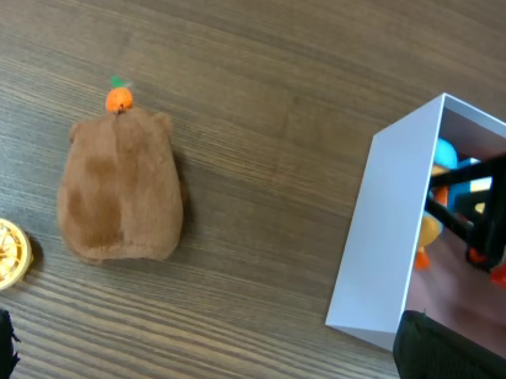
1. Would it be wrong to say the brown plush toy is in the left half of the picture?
no
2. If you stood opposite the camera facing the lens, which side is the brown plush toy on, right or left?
right
